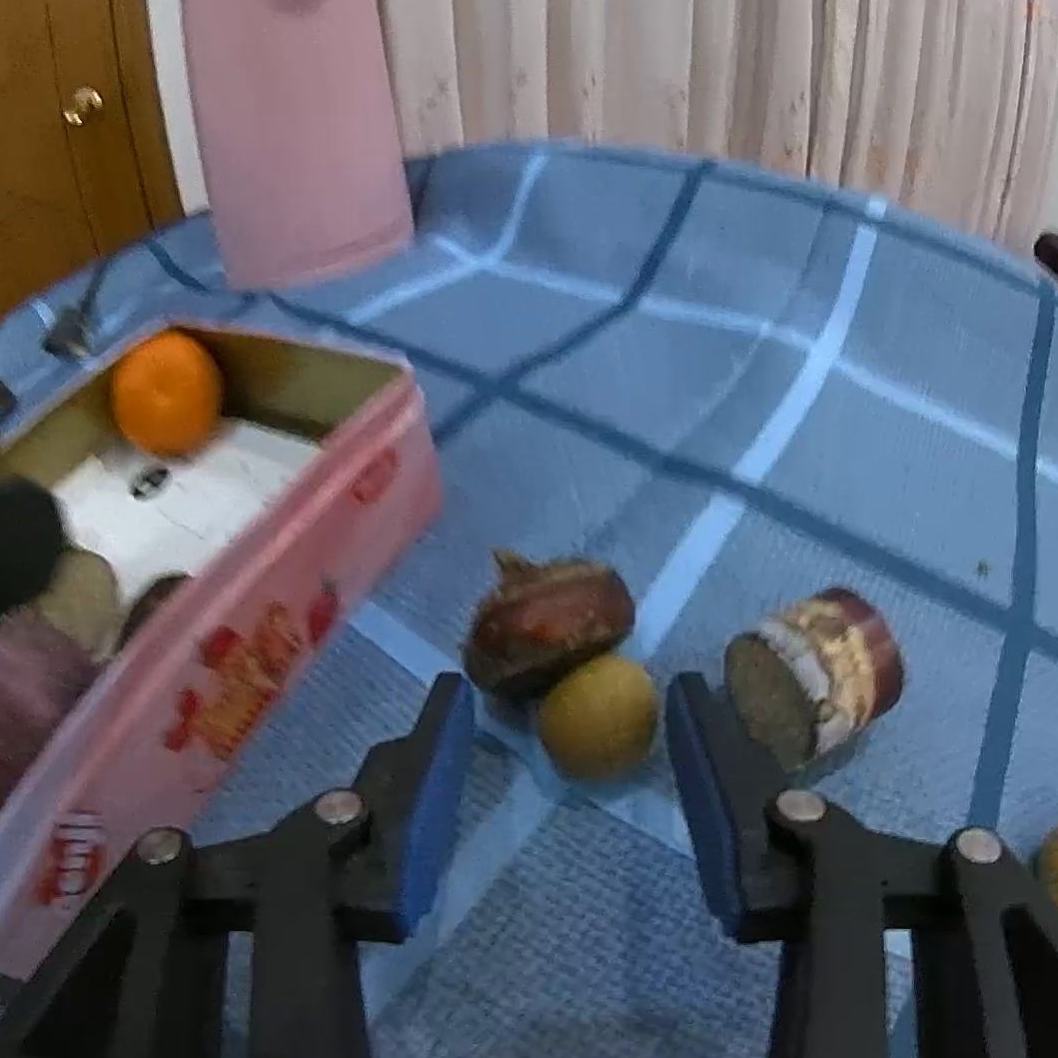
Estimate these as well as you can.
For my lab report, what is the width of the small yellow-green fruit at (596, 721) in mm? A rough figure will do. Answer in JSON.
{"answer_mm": 26}
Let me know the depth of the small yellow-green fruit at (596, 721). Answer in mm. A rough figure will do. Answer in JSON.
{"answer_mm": 119}
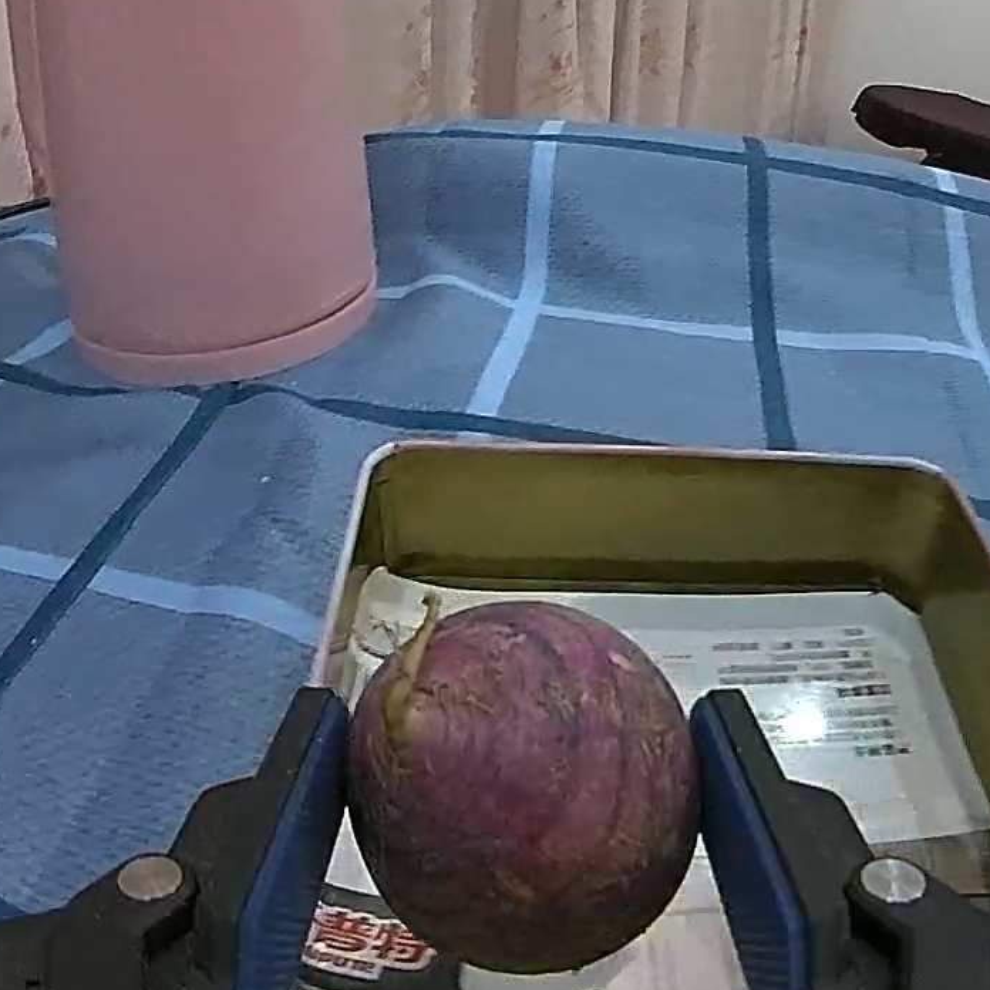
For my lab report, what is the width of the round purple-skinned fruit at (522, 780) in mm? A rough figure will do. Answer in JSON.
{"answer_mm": 42}
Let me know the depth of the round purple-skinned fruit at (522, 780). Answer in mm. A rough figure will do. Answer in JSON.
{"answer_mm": 92}
